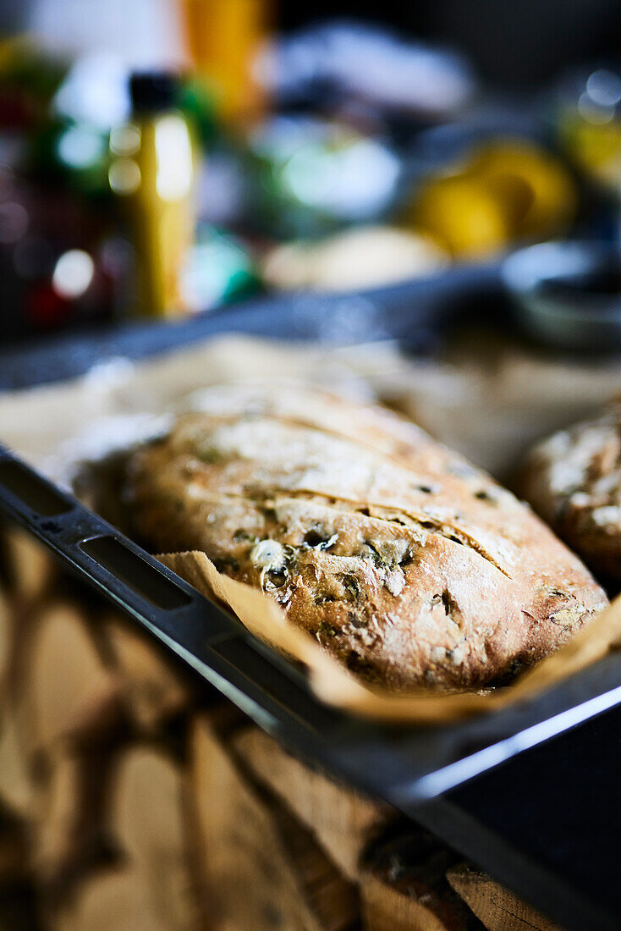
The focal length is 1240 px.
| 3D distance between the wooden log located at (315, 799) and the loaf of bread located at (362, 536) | 0.129 m. |
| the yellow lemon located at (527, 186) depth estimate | 1.025 m. |
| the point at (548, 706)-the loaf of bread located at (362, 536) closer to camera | The point at (548, 706). |
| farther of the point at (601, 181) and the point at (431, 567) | The point at (601, 181). |
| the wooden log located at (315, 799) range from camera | 0.545 m. |
